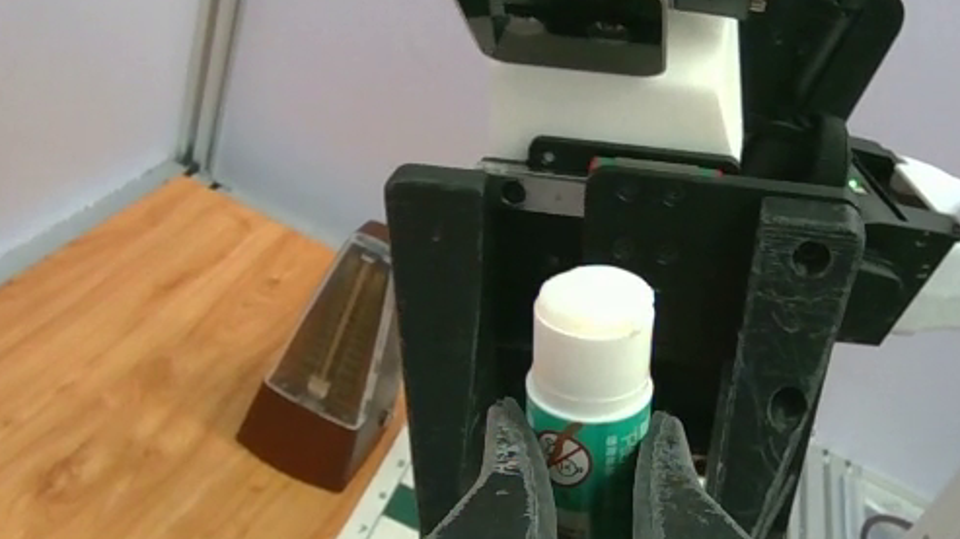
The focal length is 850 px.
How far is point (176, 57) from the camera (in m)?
0.809
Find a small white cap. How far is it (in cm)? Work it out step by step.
Position in the image: (596, 298)
Endpoints: (587, 419), (595, 268)
Apparent size = sqrt((595 - 587)^2 + (419 - 268)^2) = 151 px
Actual size ≈ 2.2 cm
Distance = focal length * actual size / apparent size = 850 * 2.2 / 151 = 12.4 cm
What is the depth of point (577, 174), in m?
0.197
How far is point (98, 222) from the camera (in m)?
0.762
